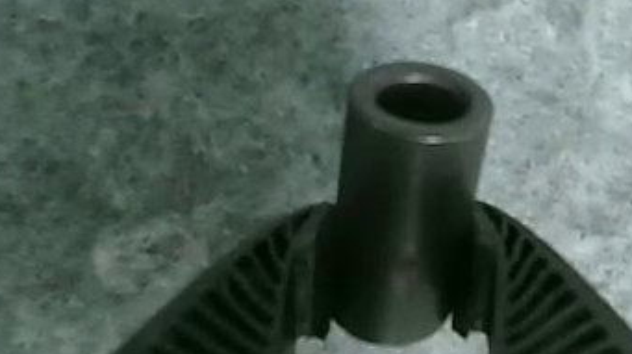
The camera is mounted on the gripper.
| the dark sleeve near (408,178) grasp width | 0.019 meters |
